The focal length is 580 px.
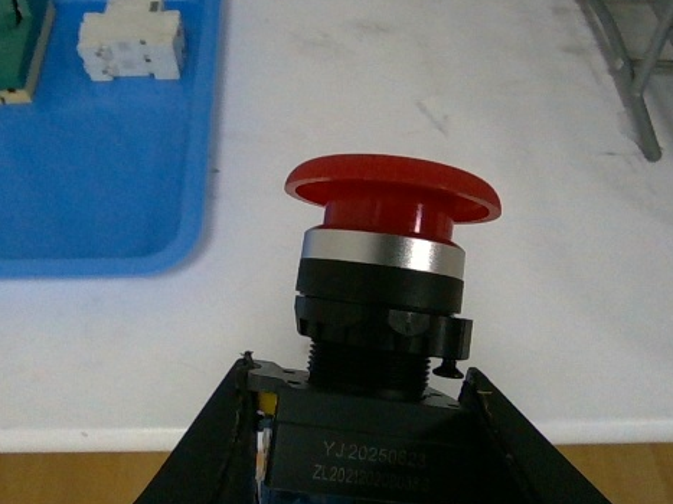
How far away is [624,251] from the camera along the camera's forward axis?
1.325 ft

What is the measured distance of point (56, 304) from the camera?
35.2 centimetres

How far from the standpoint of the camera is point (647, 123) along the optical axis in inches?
18.47

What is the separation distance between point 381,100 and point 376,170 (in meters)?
0.397

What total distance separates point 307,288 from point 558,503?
4.5cm

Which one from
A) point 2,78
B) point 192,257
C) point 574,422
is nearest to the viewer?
point 574,422

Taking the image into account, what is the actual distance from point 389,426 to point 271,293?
28.8 centimetres

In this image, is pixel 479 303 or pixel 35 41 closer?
pixel 479 303

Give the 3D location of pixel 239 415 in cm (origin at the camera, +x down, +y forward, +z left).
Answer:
(2.3, 8.0, 1.4)

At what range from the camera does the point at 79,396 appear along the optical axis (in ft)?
1.060

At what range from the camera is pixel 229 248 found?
383 mm

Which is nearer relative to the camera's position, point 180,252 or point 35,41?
point 180,252

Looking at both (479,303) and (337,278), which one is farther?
(479,303)

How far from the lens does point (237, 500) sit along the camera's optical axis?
7.4 cm

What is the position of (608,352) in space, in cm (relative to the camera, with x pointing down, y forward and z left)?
(6.1, 36.3, -16.6)

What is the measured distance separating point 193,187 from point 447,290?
329mm

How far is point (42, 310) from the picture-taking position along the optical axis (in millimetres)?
350

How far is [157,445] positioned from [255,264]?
0.127m

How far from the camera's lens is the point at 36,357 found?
0.333 metres

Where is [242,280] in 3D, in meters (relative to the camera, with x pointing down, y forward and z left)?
(0.018, 0.372, 0.061)

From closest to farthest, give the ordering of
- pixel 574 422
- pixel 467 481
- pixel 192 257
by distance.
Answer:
pixel 467 481, pixel 574 422, pixel 192 257

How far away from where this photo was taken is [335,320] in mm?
88
